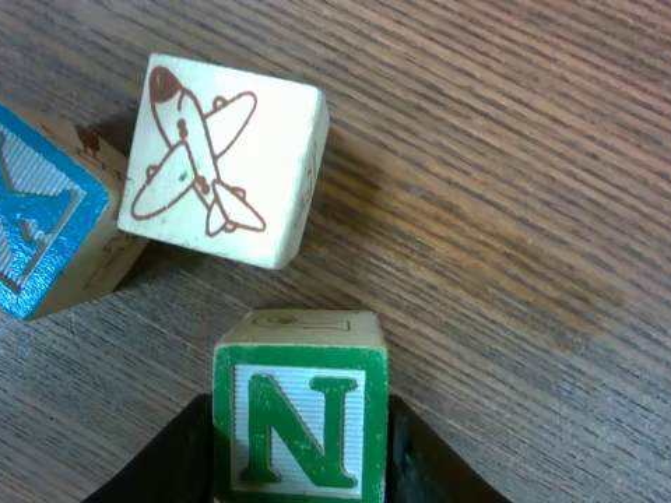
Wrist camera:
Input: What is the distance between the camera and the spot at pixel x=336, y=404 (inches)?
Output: 2.9 in.
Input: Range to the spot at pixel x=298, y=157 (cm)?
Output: 7.2 cm.
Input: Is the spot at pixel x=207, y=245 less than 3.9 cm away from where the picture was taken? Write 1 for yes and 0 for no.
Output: 0
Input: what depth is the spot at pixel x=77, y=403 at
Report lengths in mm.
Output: 108 mm.
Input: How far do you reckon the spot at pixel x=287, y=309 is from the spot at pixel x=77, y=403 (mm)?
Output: 59 mm.
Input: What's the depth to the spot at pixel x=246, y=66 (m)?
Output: 0.101 m.
